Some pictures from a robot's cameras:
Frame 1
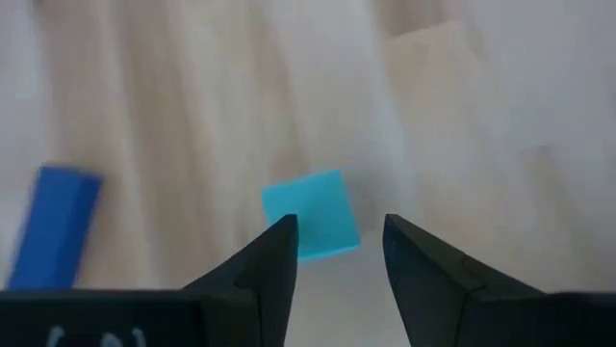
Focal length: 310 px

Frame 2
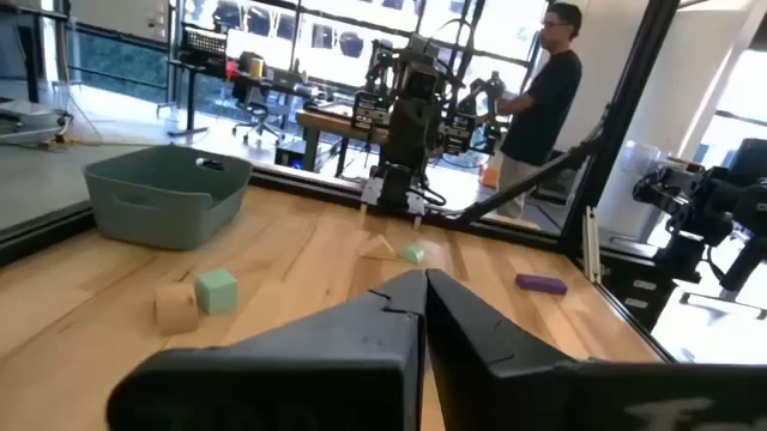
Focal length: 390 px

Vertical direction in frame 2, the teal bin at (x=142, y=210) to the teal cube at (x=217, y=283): down.
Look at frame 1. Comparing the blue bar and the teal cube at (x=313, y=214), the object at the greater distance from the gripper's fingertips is the blue bar.
